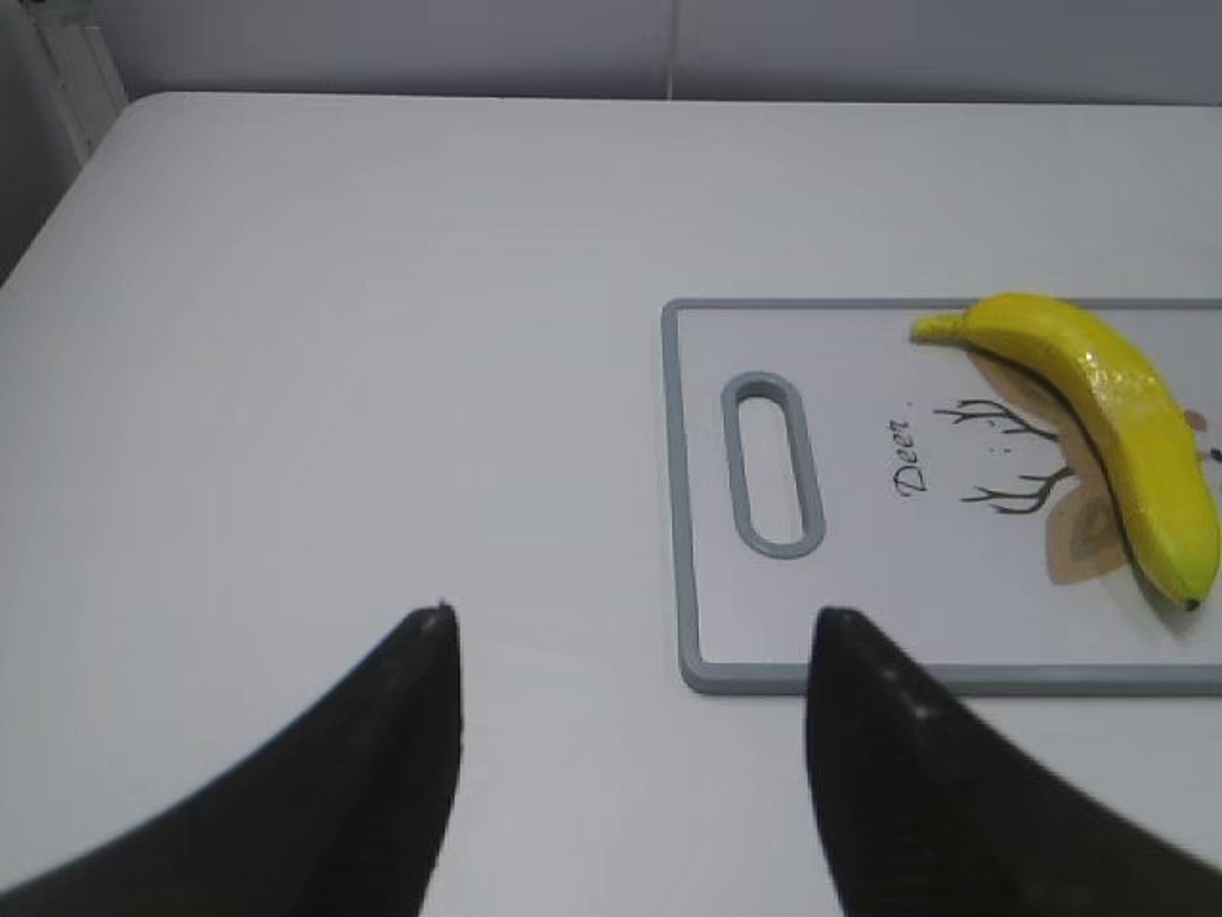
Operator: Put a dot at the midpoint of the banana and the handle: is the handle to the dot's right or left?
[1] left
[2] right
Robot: 1
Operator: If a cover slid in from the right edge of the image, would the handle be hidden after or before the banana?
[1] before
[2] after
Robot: 2
